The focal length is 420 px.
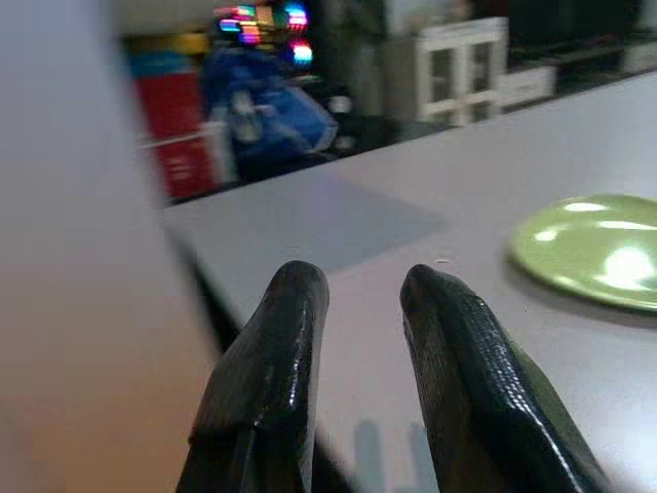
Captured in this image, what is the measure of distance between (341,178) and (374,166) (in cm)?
7.3

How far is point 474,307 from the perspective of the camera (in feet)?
0.233

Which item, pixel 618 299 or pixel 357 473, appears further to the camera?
pixel 618 299

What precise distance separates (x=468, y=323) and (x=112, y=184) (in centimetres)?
14.8

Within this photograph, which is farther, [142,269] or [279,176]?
[279,176]

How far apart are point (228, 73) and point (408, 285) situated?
2.763ft

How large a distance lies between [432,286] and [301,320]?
0.088ft

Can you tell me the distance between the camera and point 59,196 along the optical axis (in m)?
0.154

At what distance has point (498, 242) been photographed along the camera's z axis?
0.426m

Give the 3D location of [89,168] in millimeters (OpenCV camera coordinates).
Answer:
(-92, -29, 156)

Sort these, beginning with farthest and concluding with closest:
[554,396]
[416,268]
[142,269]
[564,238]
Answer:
[564,238]
[142,269]
[416,268]
[554,396]

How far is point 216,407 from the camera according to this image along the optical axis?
0.060 m

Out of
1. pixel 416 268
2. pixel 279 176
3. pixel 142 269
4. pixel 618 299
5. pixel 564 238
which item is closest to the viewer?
pixel 416 268

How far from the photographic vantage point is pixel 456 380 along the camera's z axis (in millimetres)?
65

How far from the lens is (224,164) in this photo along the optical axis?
0.804 metres

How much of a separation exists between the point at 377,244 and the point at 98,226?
32.7 centimetres

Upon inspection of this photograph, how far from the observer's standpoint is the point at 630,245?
0.380 meters

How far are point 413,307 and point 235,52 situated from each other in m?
0.884

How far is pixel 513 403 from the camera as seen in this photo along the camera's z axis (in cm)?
5.8

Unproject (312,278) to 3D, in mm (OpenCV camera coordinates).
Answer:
(-5, 7, 87)

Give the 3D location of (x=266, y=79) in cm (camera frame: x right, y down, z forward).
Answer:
(-14.1, -34.6, 86.2)

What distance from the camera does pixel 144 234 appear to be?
175 millimetres

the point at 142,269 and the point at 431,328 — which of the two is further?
the point at 142,269
